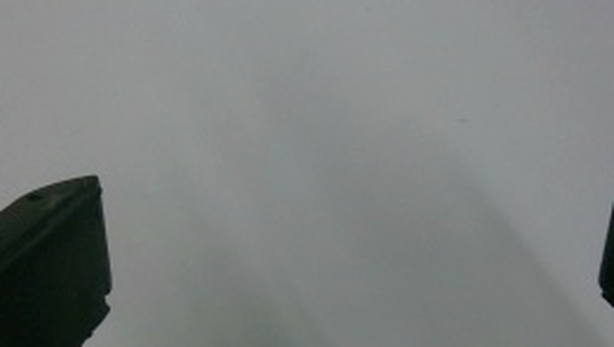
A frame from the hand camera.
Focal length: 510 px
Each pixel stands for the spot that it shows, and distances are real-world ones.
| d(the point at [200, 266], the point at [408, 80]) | 0.111 m |
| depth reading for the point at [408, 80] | 0.208 m |
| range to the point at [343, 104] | 0.200 m |
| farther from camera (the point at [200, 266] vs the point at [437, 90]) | the point at [437, 90] |
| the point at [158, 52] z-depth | 0.199 m |
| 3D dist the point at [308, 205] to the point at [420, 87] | 0.071 m |
